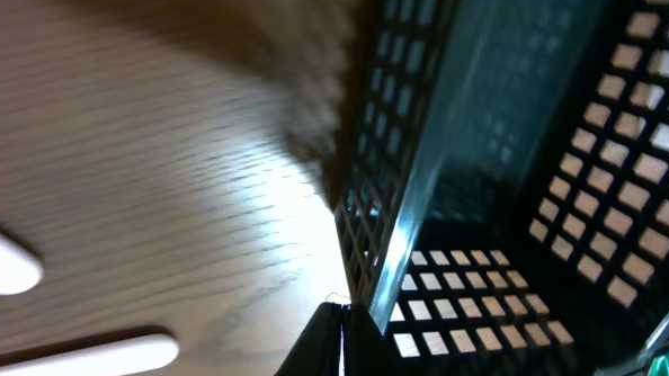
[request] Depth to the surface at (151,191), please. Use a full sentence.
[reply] Relative to the camera, the surface at (151,191) sits at a depth of 15.3 centimetres.
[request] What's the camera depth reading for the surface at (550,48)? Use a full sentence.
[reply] As far as I can tell, the surface at (550,48) is 16.9 centimetres from the camera.
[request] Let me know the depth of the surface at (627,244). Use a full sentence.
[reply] From the lens, the surface at (627,244) is about 15.6 centimetres away.
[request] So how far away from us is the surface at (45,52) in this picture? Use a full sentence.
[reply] The estimated depth of the surface at (45,52) from the camera is 12.2 centimetres.
